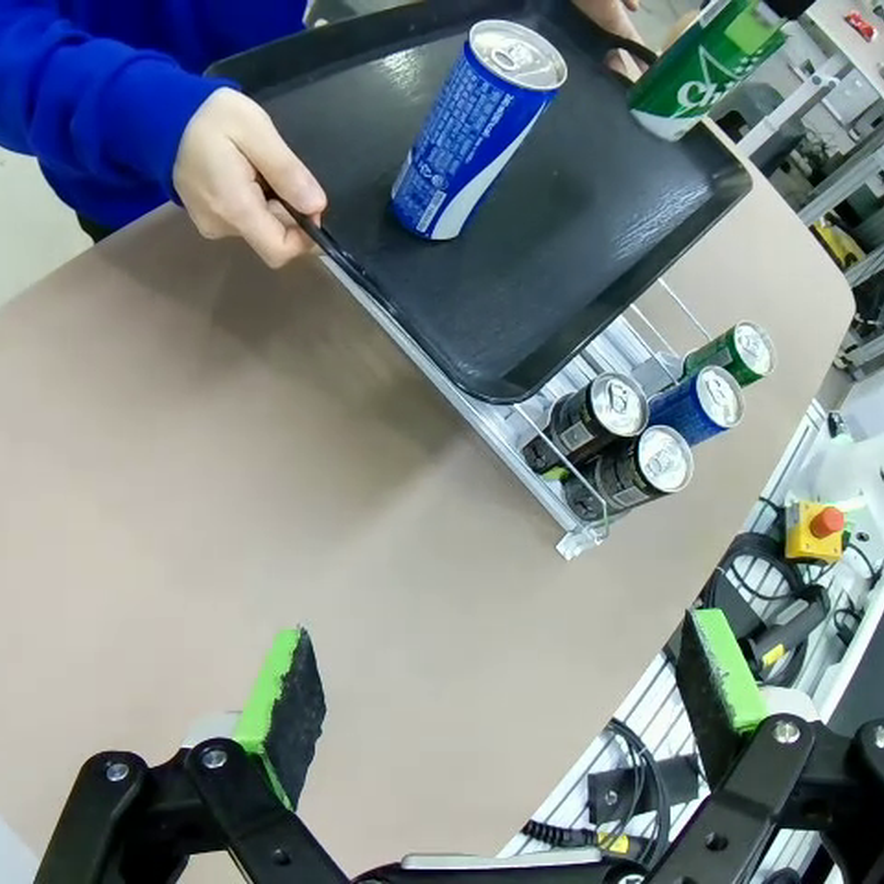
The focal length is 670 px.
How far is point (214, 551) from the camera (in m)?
0.466
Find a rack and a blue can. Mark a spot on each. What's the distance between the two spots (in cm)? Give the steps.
Rack: pixel (623, 348), depth ≈ 65.1 cm
Blue can: pixel (704, 406), depth ≈ 48.7 cm
Gap in the image plane ≈ 7.1 cm
Depth gap = 65.1 − 48.7 = 16.4 cm
Total distance = √(gap in the image plane² + depth gap²) = √(7.1² + 16.4²) = 17.9 cm
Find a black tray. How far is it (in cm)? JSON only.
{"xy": [599, 203], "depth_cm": 46.7}
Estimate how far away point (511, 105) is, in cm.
30.1
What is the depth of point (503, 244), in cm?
42.4
